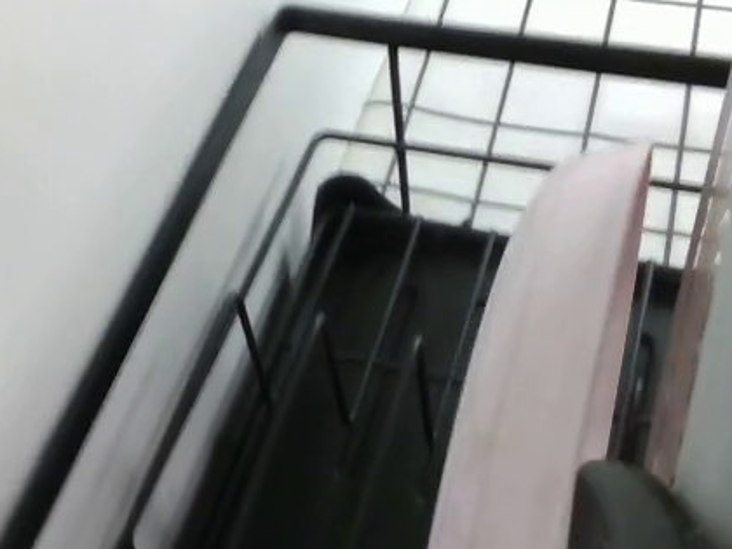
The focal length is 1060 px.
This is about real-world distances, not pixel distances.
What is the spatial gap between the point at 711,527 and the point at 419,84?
450 millimetres

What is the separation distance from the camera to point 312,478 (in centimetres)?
39.2

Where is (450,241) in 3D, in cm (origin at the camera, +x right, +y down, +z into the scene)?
(3.7, -1.4, 46.2)

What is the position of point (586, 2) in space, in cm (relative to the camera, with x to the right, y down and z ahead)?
(11.6, -14.4, 57.1)

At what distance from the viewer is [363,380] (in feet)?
1.36

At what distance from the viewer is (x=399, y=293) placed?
0.45m

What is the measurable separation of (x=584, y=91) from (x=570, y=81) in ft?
0.04

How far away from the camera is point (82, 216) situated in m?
0.28

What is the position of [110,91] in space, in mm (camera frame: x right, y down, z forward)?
(-67, -48, 276)

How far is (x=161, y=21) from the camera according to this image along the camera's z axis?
0.29m

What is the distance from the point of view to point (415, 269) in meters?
0.46

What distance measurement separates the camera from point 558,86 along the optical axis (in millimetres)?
527

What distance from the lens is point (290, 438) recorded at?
403 millimetres

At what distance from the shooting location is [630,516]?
0.328ft

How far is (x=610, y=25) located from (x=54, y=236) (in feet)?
1.24

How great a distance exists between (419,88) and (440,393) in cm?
18.2

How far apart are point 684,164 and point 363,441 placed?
20.5 centimetres
